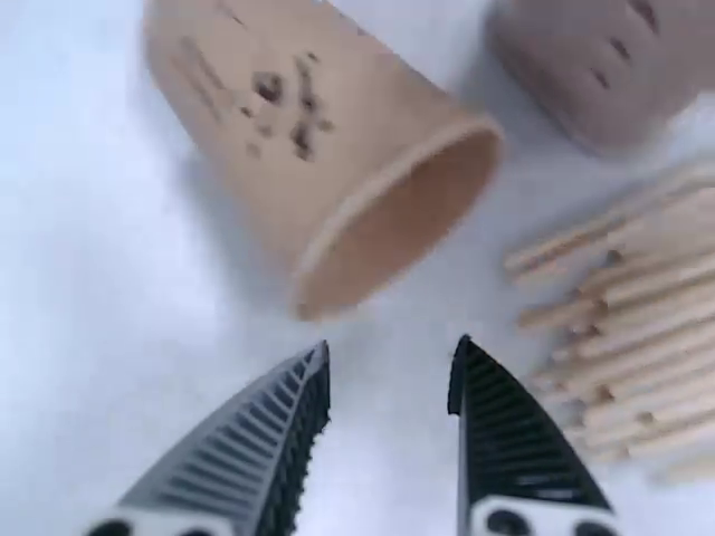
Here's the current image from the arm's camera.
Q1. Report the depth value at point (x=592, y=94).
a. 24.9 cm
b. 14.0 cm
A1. b. 14.0 cm

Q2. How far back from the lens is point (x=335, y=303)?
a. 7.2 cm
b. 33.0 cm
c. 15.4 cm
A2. c. 15.4 cm

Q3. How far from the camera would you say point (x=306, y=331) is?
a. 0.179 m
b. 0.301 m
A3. a. 0.179 m

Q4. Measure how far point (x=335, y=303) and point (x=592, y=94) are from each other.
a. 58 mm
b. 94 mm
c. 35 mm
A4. b. 94 mm

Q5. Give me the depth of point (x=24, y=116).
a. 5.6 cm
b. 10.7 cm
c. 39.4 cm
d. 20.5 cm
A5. d. 20.5 cm

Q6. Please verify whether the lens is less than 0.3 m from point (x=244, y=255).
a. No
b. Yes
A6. b. Yes

